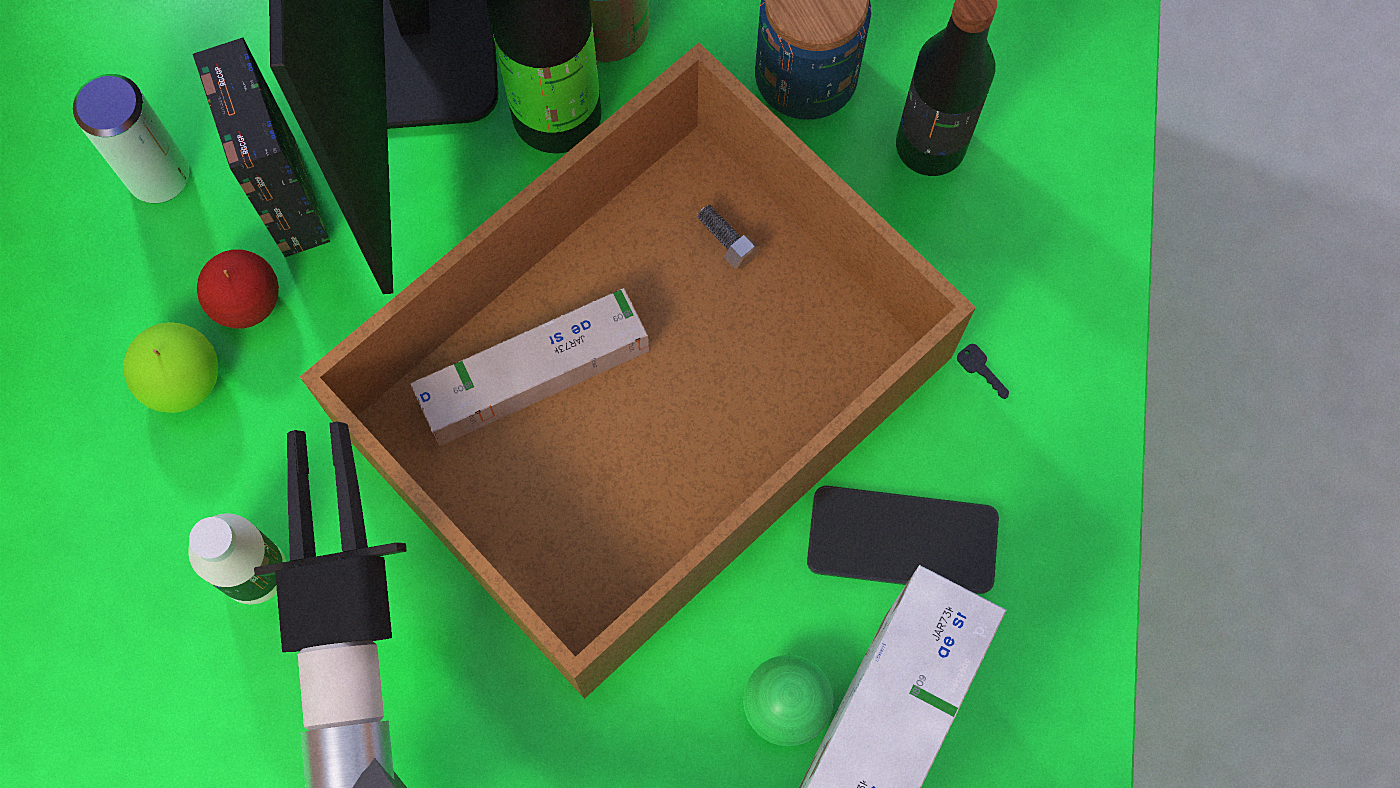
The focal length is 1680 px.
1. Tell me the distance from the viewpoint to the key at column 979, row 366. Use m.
1.36
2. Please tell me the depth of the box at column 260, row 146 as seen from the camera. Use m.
1.22
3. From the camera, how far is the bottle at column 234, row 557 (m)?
1.21
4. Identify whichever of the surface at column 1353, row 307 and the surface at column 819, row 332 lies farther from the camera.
surface at column 1353, row 307
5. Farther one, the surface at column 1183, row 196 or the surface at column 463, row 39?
surface at column 1183, row 196
